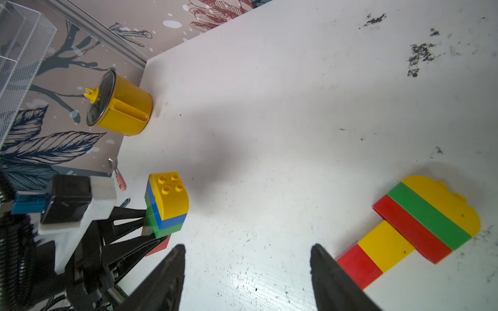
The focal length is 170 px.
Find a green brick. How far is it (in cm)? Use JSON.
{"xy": [443, 228], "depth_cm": 16.4}
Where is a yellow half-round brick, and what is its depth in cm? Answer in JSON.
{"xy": [447, 202], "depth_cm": 16.7}
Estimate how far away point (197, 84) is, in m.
0.492
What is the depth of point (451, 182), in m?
0.192
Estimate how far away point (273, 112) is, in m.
0.336
